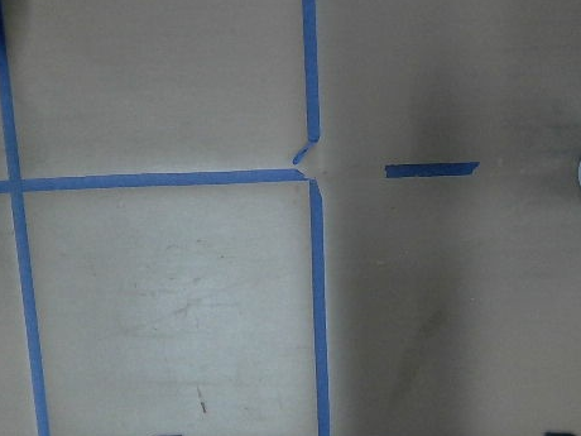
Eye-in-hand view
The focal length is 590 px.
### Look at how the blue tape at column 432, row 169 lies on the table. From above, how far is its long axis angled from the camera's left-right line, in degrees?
3°.

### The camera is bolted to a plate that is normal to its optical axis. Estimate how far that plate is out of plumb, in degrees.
82°.

